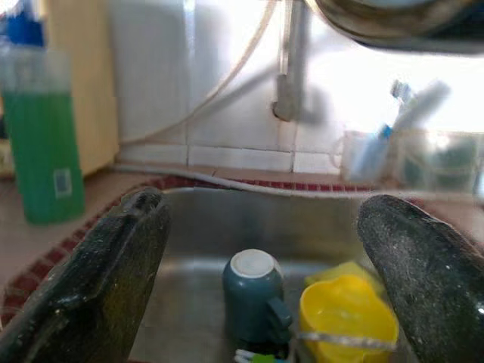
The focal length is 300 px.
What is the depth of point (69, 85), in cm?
31.0
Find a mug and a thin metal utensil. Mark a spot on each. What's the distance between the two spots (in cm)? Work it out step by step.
Mug: pixel (258, 317), depth ≈ 35.9 cm
Thin metal utensil: pixel (367, 343), depth ≈ 30.2 cm
Offset in the image plane ≈ 10.7 cm
Depth offset = 35.9 − 30.2 = 5.7 cm
Straight-line distance = √(offset in the image plane² + depth offset²) = √(10.7² + 5.7²) = 12.1 cm
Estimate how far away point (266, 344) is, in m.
0.359
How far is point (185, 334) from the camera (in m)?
0.377
